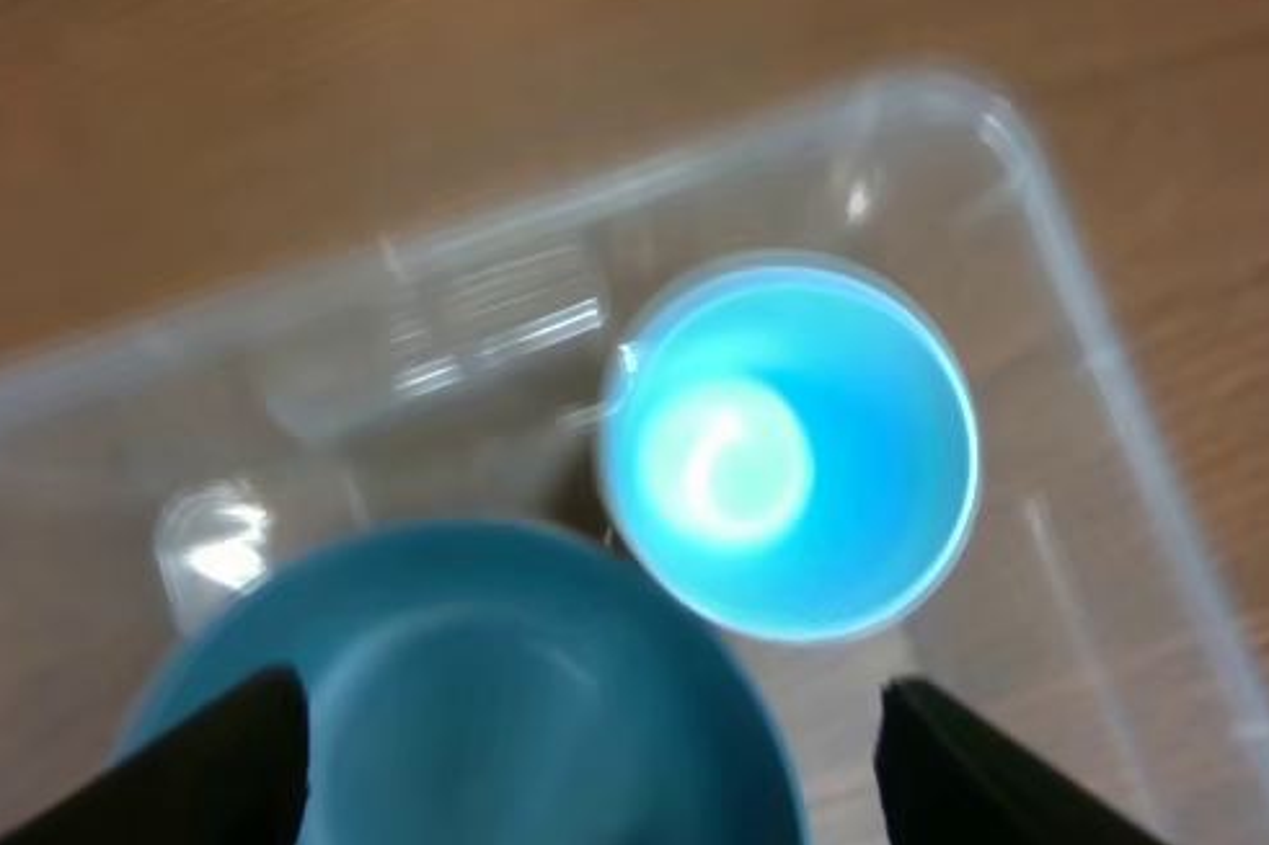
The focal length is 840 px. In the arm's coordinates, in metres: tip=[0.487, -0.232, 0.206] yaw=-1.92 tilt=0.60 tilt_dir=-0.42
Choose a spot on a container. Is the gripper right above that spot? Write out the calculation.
Container: pixel (32, 518)
Spot straight below the gripper: (574, 597)
Offset right in the picture ~ -0.194 m
Offset up in the picture ~ 0.021 m
Picture right, in the arm's axes = (cos(yaw), sin(yaw)) = (cos(-1.92), sin(-1.92)) = (-0.342, -0.940)
Picture up, in the arm's axes = (-sin(yaw), cos(yaw)) = (0.940, -0.342)
Move = offset right * picture right + offset up * picture up = -0.194 * (-0.342, -0.940) + 0.021 * (0.940, -0.342) = (0.086, 0.175) m
Target = tip + move = (0.487, -0.232) + (0.086, 0.175) = (0.573, -0.057) m
Distance to move = sqrt(0.086**2 + 0.175**2) = 0.195 m
Lined up (within 0.02 m)? 0.195 >= 0.02, so no
